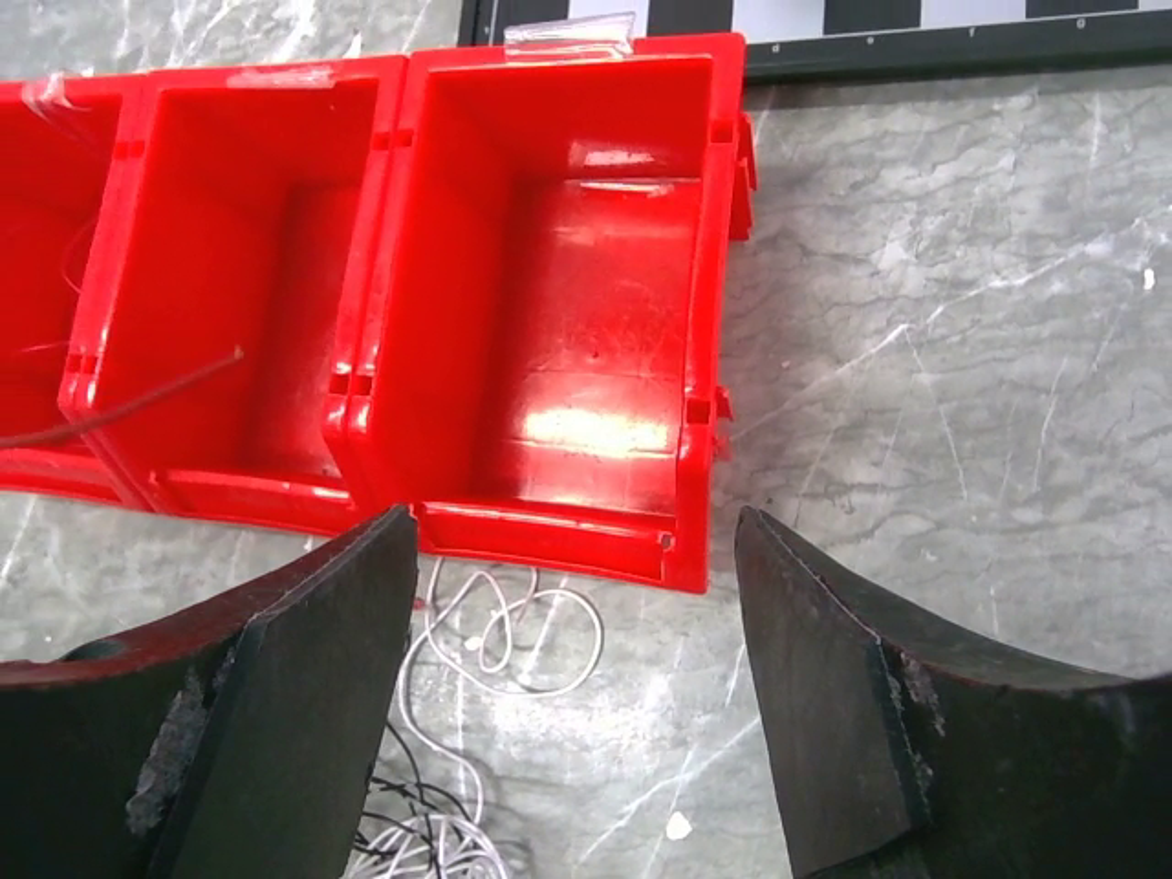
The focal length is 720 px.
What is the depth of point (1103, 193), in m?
0.263
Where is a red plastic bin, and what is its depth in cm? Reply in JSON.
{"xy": [526, 392], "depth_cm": 30.8}
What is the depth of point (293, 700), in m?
0.090
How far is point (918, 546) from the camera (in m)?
0.262
